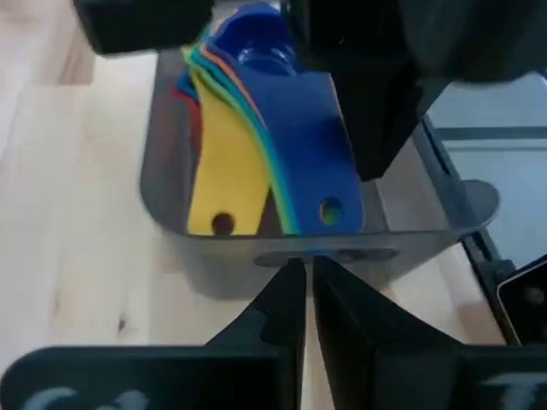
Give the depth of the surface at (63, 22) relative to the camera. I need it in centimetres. 30.7 cm
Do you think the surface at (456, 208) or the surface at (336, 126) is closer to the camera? the surface at (336, 126)
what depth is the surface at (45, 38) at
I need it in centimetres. 29.3 cm
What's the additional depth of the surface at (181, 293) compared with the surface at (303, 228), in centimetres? 4.1 cm
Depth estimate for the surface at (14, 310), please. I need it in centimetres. 17.7 cm
